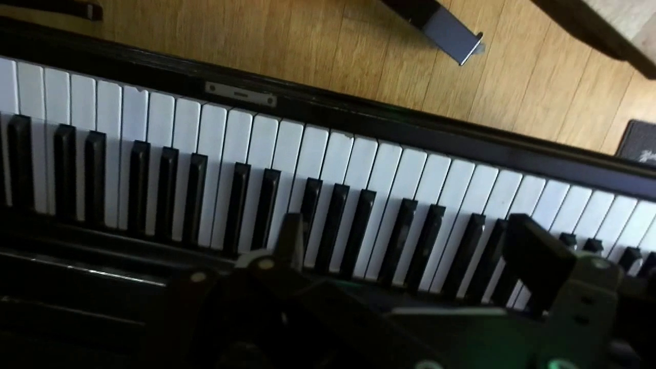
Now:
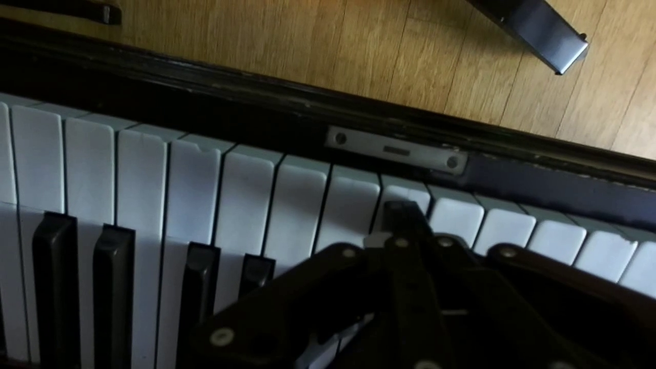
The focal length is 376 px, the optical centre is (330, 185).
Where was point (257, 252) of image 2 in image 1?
[169, 145]
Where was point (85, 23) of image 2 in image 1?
[72, 18]
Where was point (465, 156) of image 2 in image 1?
[276, 97]
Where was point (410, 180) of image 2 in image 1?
[249, 110]
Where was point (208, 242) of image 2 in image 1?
[144, 140]
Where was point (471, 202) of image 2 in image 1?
[273, 118]
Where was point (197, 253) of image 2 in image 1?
[137, 145]
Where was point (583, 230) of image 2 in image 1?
[327, 132]
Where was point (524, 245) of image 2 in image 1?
[300, 140]
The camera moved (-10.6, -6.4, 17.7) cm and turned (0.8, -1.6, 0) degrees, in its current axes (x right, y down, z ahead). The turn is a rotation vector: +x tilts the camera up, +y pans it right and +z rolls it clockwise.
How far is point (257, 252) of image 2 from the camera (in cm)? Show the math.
Match in image 1: (169, 145)
Lens distortion: small
Without the rotation = (169, 145) rotated by (-0.8, 1.6, 0) degrees = (181, 151)
Shift in y = 151 - 252 = -101 px
Pixels from centre = 151 - 185 = -34 px
Depth = (focal length * move down - pixels from centre * move ahead) / shift = (376 * (-6.4) - (-34) * 17.7) / (-101) = (-2406.4 - (-601.8)) / (-101) = -1804.6 / (-101) = 17.9 cm
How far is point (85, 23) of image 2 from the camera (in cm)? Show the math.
Match in image 1: (72, 18)
Lens distortion: small
Without the rotation = (72, 18) rotated by (-0.8, 1.6, 0) degrees = (89, 27)
Shift in x = 89 - 85 = 4 px, too small to triangulate
Depth: about 83.5 cm
